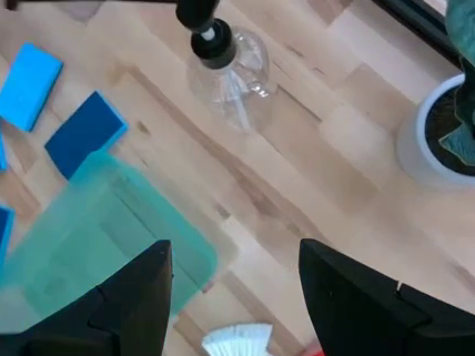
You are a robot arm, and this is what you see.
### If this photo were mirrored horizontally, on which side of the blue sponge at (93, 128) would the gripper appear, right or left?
left

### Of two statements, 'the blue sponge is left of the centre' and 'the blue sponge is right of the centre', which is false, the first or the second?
the second

